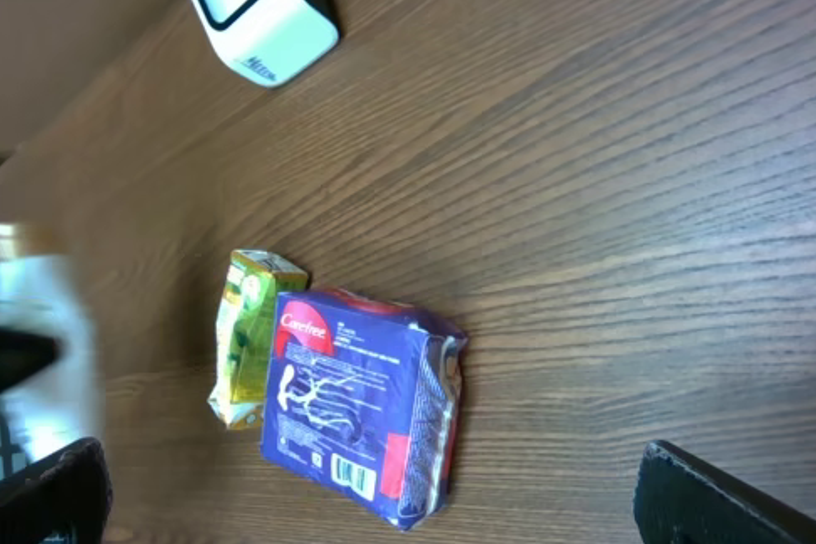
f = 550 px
Compute the distance along the gripper's forward axis from the finger tips to the blue-purple packet seen at [365, 371]. (in cm) -> 19.4 cm
In the left-right direction, how far is the blue-purple packet seen at [365, 371] from the fingers in cm? -> left 0.4 cm
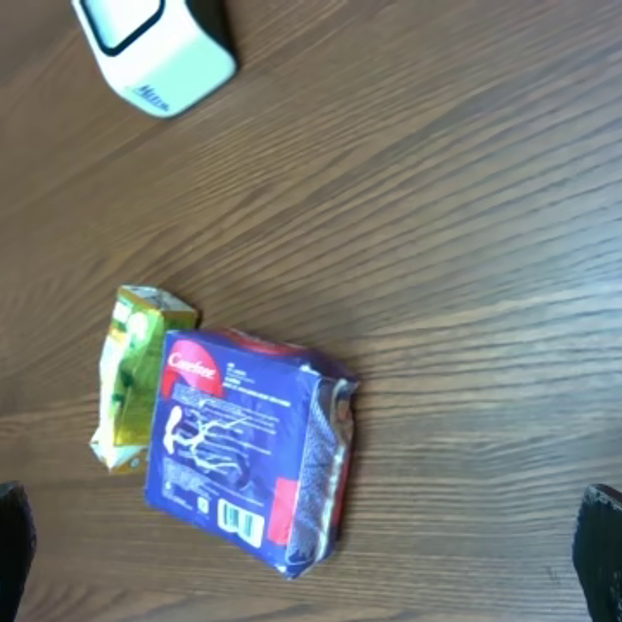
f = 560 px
Compute the distance along the gripper's forward axis from the finger tips to the blue-purple packet seen at [249, 455]. (in cm) -> 18.2 cm
In the left-right direction, how far is the green packet seen at [151, 311] from the fingers in cm? -> left 10.9 cm
